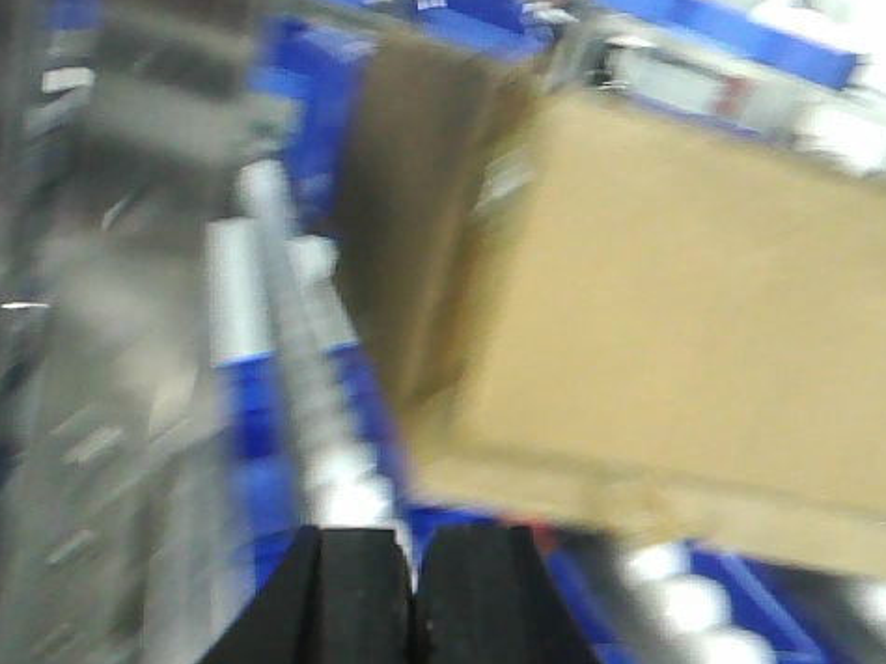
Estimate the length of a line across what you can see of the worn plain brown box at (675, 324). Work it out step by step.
True size ≈ 18.3 cm
Endpoints: (617, 529), (728, 138)
Size in pixels = √((728 − 617)² + (529 − 138)²) = 406 px
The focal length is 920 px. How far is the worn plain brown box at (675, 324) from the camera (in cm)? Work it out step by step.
Distance from the camera = focal length × true size ÷ size in pixels = 920 × 18.3 ÷ 406 = 41.5 cm
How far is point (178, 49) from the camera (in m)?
0.27
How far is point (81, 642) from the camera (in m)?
0.37
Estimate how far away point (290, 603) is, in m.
0.09
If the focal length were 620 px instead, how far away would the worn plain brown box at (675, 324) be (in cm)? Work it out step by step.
Distance from the camera = focal length × true size ÷ size in pixels = 620 × 18.3 ÷ 406 = 27.9 cm
